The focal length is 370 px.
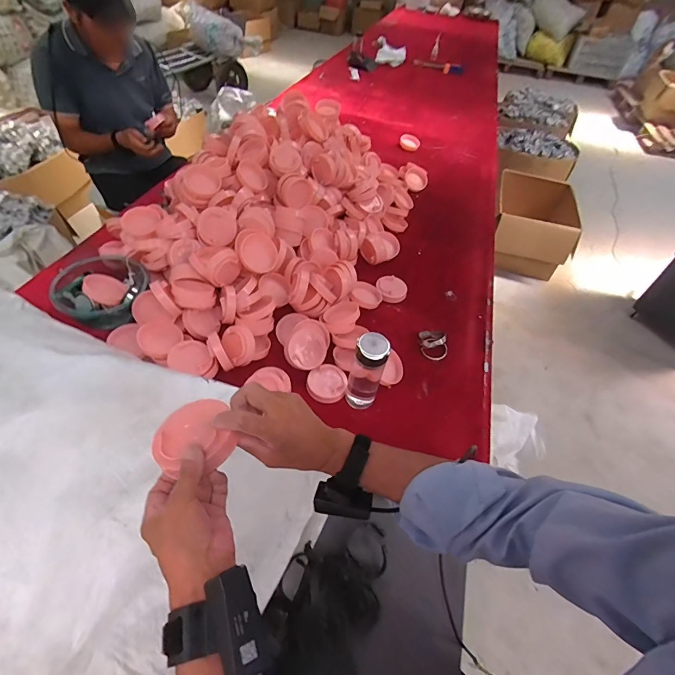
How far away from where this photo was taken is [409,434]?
875 millimetres

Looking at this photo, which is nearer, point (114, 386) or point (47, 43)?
point (114, 386)

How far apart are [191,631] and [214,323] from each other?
0.749 m

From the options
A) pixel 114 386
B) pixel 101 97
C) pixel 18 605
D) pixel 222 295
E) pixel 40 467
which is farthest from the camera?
pixel 101 97

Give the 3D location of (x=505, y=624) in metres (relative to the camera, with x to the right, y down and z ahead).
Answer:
(0.547, 0.935, 1.207)

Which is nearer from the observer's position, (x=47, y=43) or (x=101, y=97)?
(x=47, y=43)

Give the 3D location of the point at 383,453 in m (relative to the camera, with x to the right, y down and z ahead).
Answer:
(0.054, 0.136, 0.435)

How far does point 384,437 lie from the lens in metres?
0.873

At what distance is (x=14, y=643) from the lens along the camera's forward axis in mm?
496

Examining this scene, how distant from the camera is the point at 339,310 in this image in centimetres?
101.9

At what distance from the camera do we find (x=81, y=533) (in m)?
0.558

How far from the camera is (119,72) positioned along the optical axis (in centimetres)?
156.7

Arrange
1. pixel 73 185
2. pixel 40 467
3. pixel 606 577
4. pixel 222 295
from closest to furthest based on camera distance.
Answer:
1. pixel 606 577
2. pixel 40 467
3. pixel 222 295
4. pixel 73 185

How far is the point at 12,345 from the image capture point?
0.677 m

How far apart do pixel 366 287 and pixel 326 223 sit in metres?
0.280

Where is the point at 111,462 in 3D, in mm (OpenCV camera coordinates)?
(-379, 210, 622)

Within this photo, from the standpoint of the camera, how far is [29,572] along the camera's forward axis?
1.736ft

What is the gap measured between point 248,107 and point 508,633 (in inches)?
104.27

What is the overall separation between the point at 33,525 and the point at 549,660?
1444mm

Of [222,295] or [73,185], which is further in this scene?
[73,185]

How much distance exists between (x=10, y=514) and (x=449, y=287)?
1.154m

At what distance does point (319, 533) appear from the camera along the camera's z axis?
2.218ft

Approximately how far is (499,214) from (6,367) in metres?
2.576
